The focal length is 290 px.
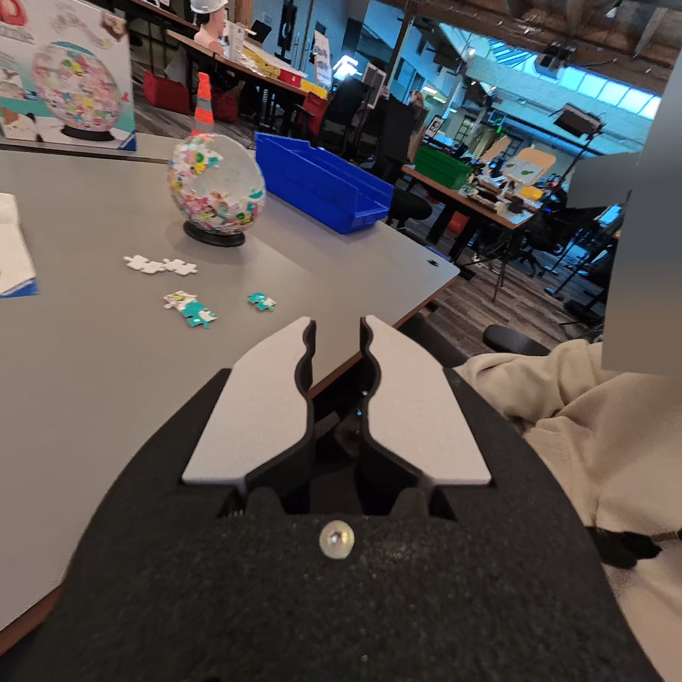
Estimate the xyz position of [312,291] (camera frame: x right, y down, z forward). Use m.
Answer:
(-0.042, -0.075, 0.429)

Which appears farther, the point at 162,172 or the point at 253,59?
the point at 253,59

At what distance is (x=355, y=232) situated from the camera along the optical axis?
689 mm

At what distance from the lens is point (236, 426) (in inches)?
2.91

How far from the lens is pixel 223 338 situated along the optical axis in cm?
30.1

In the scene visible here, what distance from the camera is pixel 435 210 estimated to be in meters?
4.291

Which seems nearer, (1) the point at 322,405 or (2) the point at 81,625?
(2) the point at 81,625

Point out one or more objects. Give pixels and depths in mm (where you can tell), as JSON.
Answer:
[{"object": "blue bin", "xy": [324, 184], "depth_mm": 601}, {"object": "grey table", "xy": [92, 369], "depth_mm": 229}, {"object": "white box", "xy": [15, 247], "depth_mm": 287}, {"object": "black ring stand", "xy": [214, 236]}, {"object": "partly built puzzle ball", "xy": [216, 186], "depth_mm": 363}, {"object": "puzzle box", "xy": [66, 74], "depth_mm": 451}]

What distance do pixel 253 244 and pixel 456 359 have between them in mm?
398

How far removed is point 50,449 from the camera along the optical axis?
0.183 meters

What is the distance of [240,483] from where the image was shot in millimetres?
62

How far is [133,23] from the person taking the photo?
368.0cm

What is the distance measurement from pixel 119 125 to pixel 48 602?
72.1 centimetres

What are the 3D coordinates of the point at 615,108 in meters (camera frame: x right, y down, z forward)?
(4.694, -3.983, 4.895)

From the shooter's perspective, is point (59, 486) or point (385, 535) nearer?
point (385, 535)

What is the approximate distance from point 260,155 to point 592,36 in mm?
7496

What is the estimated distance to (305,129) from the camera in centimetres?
269.1

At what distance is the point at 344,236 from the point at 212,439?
62.4 cm
